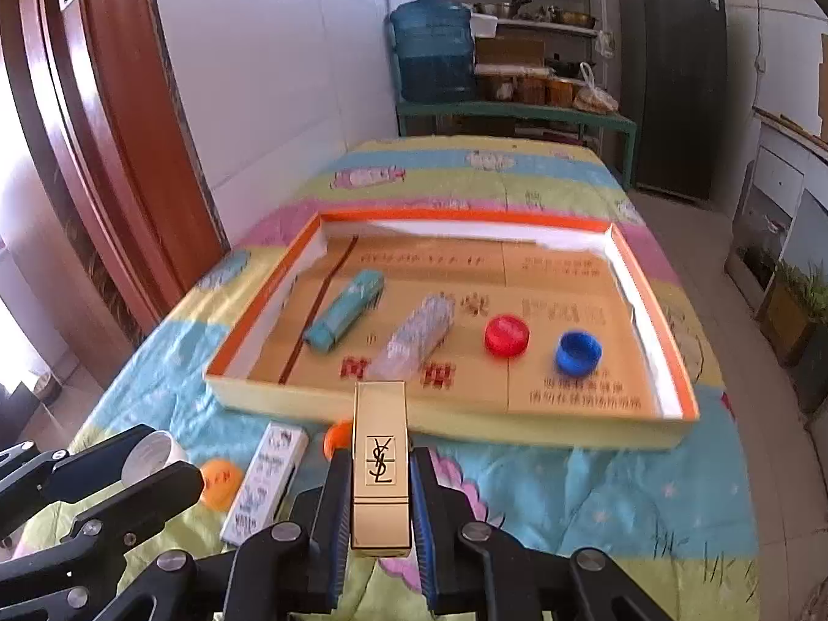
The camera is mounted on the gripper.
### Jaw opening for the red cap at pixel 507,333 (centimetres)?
Somewhere near 3.0 cm.

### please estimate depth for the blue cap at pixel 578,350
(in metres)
Depth: 0.228 m.

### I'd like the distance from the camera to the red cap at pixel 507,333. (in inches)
About 9.3 in.

